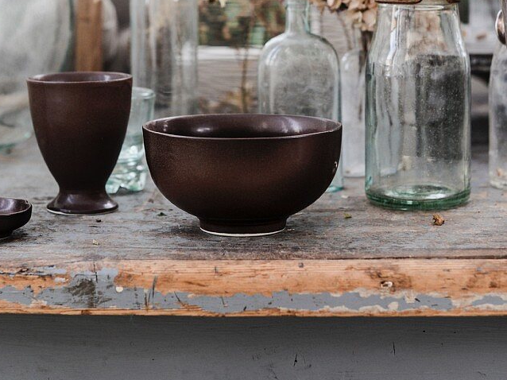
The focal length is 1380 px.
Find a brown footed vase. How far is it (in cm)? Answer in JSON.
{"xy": [79, 134], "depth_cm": 99.9}
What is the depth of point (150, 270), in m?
0.88
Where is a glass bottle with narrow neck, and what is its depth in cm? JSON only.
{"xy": [165, 25], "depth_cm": 120.3}
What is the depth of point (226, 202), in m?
0.92
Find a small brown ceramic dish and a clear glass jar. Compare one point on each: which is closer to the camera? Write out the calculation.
Small brown ceramic dish: at (243, 167), depth ≈ 91.1 cm
Clear glass jar: at (418, 88), depth ≈ 103.6 cm
Comparison: 91.1 < 103.6
Answer: small brown ceramic dish
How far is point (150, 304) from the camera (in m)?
0.88
